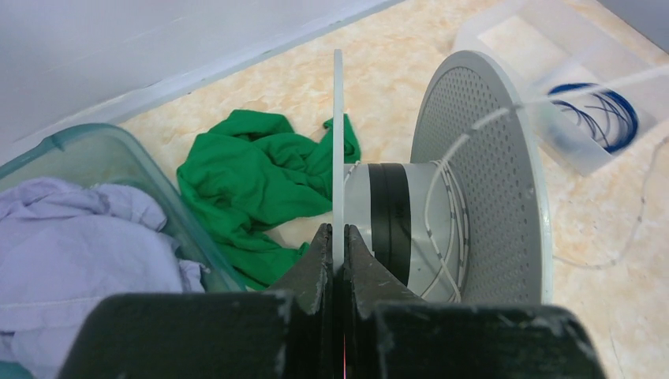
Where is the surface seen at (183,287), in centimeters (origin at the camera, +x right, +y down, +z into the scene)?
(-17.6, 11.0, 38.0)

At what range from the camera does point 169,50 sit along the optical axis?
51.1cm

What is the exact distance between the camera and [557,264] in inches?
16.79

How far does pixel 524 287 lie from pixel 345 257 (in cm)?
5.9

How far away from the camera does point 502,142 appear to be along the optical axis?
12.4 cm

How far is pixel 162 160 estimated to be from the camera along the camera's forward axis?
19.25 inches

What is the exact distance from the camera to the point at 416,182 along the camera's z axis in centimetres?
16.9

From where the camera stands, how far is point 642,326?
39.6 centimetres

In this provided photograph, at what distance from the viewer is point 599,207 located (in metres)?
0.457

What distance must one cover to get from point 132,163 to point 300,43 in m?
0.332

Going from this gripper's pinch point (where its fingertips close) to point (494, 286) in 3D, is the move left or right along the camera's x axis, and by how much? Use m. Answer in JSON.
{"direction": "right", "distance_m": 0.059}

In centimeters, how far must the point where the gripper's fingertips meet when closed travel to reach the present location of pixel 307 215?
28.5

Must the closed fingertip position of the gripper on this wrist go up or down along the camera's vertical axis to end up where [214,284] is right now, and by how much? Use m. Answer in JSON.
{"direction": "down", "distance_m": 0.095}

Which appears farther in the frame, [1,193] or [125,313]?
[1,193]

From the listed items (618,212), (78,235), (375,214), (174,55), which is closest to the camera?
(375,214)

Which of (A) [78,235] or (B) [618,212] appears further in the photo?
(B) [618,212]

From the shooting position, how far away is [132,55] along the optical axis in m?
0.488

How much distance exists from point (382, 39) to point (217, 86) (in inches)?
11.35

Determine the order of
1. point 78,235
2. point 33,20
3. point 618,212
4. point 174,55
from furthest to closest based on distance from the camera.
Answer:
point 174,55, point 618,212, point 33,20, point 78,235

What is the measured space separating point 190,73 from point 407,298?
0.586 meters

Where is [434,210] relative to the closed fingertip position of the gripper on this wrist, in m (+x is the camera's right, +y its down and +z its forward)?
(0.045, -0.009, 0.012)

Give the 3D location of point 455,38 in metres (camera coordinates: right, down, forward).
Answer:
(0.199, -0.261, 0.584)

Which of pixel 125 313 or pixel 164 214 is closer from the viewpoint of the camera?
pixel 125 313

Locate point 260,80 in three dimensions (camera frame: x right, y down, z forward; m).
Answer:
(-0.128, -0.175, 0.548)

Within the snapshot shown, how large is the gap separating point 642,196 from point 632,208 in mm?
27

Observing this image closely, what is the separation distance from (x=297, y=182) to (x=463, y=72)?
0.970 feet

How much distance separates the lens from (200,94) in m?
0.538
